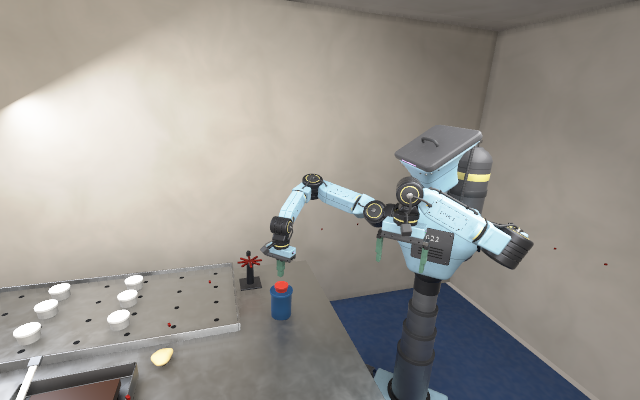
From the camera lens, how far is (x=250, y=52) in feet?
6.46

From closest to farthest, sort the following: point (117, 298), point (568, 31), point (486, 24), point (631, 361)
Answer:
point (117, 298), point (631, 361), point (568, 31), point (486, 24)

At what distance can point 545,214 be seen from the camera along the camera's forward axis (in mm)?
2186

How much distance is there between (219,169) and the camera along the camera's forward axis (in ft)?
6.97

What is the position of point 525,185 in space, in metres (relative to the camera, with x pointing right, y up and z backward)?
(1.515, 0.107, -2.316)

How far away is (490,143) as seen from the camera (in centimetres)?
259.1

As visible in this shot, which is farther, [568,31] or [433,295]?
[568,31]

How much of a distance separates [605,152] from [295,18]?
2.02 meters

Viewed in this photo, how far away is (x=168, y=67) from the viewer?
1857 mm

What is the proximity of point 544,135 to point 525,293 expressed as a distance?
3.820 ft

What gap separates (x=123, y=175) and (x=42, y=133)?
0.45m

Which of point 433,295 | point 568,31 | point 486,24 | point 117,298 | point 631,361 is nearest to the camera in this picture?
point 433,295

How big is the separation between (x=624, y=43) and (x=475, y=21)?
85.4 centimetres

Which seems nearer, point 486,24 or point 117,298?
point 117,298

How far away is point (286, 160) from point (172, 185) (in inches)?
30.51

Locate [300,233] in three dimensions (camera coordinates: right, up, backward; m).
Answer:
(-0.153, -0.262, -2.461)

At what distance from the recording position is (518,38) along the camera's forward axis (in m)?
2.31

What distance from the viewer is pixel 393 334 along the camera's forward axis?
2.39 metres

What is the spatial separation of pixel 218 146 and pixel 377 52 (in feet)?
4.22

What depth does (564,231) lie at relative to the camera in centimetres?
207.1

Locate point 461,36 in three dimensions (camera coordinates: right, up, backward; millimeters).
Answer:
(1072, 1239, -2381)

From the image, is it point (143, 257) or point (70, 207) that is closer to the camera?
point (70, 207)

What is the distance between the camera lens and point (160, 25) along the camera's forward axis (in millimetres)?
1784
